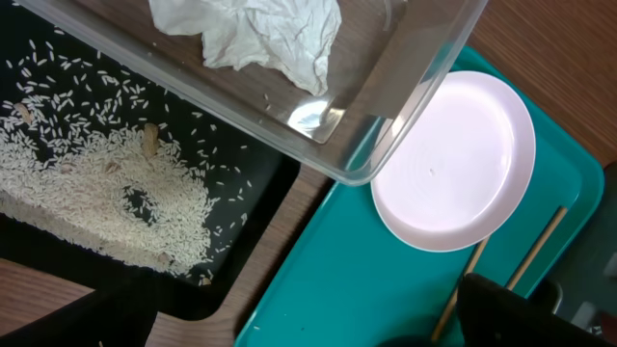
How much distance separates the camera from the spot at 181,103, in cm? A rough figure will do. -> 27 cm
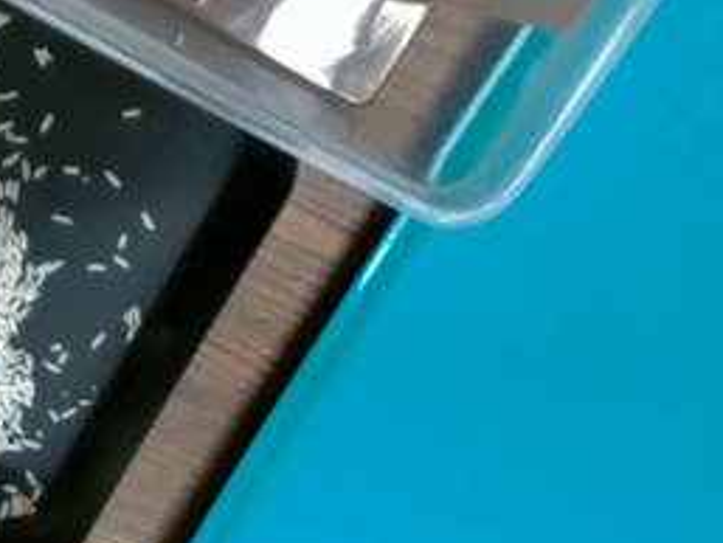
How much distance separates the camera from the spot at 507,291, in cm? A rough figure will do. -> 34 cm
